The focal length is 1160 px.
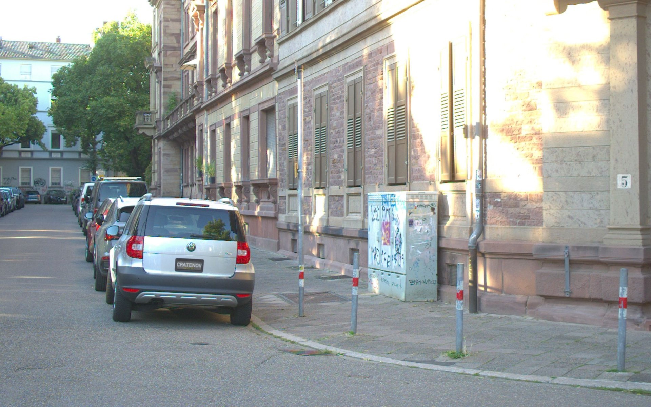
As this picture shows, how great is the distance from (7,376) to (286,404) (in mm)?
2957

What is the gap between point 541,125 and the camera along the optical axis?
14.9m

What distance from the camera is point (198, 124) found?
169 ft

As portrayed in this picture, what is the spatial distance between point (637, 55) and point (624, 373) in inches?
174

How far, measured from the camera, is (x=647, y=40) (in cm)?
1361

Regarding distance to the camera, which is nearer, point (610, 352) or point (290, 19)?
point (610, 352)

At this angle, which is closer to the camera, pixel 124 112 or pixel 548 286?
pixel 548 286

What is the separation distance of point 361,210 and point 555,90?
8.35m

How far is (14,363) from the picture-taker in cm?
1095

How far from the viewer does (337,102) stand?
24243 mm

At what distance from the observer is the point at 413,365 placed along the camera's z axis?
11.8 metres

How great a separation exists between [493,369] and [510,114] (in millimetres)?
4842

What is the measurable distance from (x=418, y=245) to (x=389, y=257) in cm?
131

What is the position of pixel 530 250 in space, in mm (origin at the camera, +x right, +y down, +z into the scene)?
(2667, 652, 14971)

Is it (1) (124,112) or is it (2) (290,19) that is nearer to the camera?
(2) (290,19)

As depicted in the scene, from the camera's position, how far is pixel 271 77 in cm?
3128

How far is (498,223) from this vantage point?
15.4 meters

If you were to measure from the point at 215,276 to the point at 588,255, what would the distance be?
463 cm

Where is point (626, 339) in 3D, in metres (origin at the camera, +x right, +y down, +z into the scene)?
(3.46, 1.59, 13.23)

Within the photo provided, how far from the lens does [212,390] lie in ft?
31.1

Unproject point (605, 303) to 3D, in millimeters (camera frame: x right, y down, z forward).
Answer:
(3423, 1254, 14116)

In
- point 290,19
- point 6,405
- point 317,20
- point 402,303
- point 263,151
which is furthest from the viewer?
point 263,151

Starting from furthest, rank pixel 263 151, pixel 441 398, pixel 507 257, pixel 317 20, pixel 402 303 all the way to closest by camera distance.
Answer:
pixel 263 151 > pixel 317 20 > pixel 402 303 > pixel 507 257 > pixel 441 398
